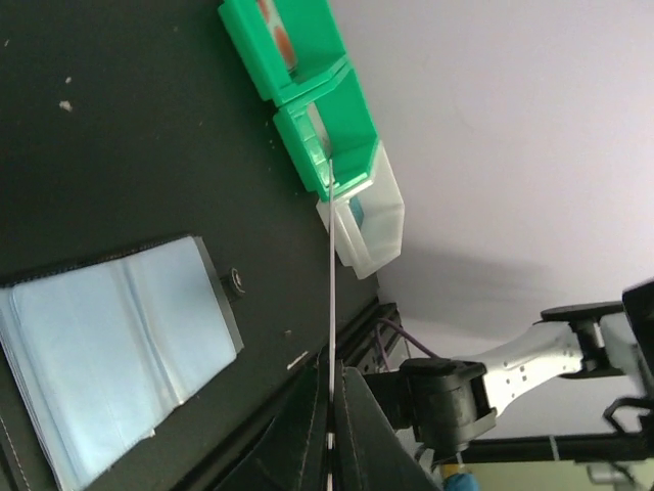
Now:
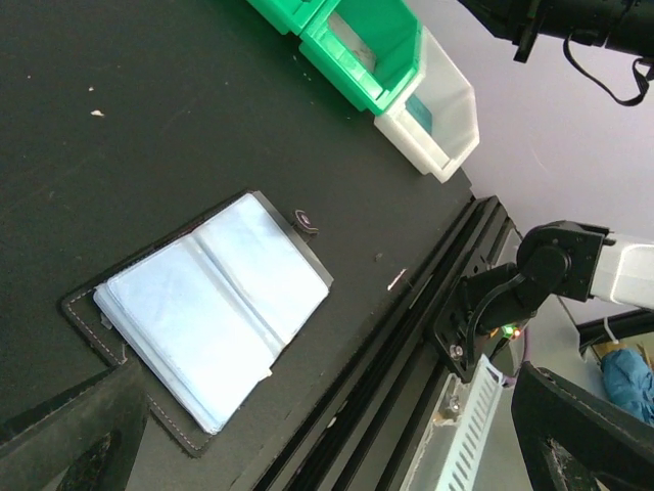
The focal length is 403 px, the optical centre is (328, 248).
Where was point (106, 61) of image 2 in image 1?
[94, 60]
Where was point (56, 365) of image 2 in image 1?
out of view
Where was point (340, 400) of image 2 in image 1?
[211, 476]
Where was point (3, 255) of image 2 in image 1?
out of view
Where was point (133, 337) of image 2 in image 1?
[18, 360]
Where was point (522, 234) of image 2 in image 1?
[408, 344]
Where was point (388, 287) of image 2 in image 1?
[288, 366]
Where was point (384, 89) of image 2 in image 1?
[336, 181]
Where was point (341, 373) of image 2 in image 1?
[221, 448]
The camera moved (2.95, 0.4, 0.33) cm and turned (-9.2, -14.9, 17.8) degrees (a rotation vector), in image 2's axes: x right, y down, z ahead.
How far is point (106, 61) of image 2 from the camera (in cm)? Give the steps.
Same point in image 1: (94, 60)
Lens distortion: small
With the camera's turn undone = (94, 60) rotated by (9.2, 14.9, -17.8) degrees = (155, 69)
Shift in x = 155 − 106 = 49 px
Pixels from centre = 155 − 328 = -173 px
Depth = (focal length × move right − pixels from centre × move ahead) / shift = (403 × 2.95 − (-173) × 0.33) / 49 = (1188.85 − (-57.09)) / 49 = 1245.94 / 49 = 25.4 cm
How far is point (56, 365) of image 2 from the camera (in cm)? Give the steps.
Same point in image 1: out of view, so can't triangulate
Estimated depth ≈ 18.1 cm
